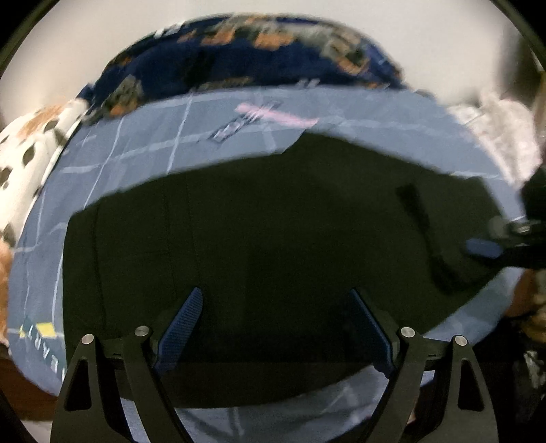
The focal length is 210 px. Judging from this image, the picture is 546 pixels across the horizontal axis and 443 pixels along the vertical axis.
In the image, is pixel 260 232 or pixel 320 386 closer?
pixel 320 386

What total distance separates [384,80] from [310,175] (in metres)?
0.49

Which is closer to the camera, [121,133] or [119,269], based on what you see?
[119,269]

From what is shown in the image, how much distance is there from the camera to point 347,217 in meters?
0.16

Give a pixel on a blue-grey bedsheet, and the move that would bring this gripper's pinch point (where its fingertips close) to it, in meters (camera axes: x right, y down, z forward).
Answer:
(212, 136), offset (-0.079, -0.156, 0.113)

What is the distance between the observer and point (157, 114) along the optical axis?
273 mm

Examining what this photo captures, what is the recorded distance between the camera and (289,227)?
6.01 inches

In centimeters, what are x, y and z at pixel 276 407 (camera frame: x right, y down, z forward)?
(0.2, 11.4, 9.9)

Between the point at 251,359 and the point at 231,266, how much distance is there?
2.46 inches

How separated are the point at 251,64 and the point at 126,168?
280mm

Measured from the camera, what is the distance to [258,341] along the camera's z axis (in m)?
0.12

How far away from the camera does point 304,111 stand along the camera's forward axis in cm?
28.8

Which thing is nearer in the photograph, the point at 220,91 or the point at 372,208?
the point at 372,208

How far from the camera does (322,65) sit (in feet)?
1.04

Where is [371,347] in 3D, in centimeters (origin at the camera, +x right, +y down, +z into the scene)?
(4.2, 5.1, 7.4)

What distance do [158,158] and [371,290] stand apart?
26.7 cm

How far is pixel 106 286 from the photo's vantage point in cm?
11.4

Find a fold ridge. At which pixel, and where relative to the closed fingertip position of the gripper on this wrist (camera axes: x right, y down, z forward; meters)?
(427, 235), offset (0.150, -0.030, 0.035)

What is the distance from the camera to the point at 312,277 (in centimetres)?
13.9

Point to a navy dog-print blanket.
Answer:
(246, 48)
